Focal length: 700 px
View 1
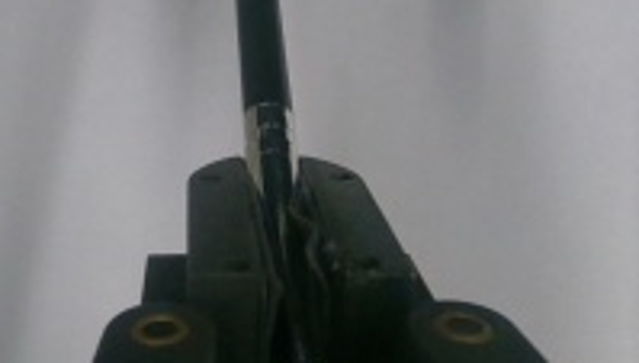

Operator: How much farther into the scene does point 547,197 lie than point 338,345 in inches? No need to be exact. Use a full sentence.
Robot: How much farther point 547,197 is than point 338,345 from the camera: 7 in.
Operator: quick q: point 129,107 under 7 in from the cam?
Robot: No
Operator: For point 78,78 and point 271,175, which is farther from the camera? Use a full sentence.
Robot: In terms of distance to the camera, between point 78,78 and point 271,175 the larger belongs to point 78,78.
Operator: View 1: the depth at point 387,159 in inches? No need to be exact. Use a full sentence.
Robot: Point 387,159 lies at roughly 10 in from the camera.
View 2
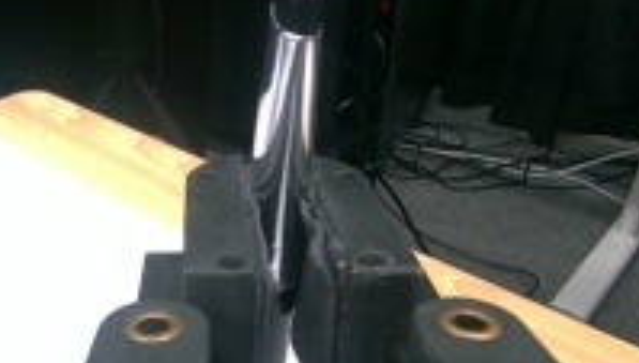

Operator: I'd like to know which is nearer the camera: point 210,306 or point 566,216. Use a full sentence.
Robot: When point 210,306 and point 566,216 are compared by distance to the camera, the closer is point 210,306.
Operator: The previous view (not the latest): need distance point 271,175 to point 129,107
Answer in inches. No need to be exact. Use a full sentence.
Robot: As the crow flies, point 271,175 to point 129,107 is 6 in.
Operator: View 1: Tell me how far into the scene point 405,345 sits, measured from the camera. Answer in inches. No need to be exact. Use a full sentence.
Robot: Along the camera's viewing axis, point 405,345 is 3 in out.
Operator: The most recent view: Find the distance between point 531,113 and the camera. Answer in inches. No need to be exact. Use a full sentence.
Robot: Along the camera's viewing axis, point 531,113 is 80 in out.
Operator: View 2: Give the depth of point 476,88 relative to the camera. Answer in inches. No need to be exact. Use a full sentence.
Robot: Point 476,88 sits 83 in from the camera.
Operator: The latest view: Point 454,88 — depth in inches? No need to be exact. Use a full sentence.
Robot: The camera sees point 454,88 at a depth of 84 in.
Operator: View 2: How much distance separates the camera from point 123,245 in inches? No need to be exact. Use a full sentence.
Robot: Point 123,245 appears at a camera distance of 15 in.
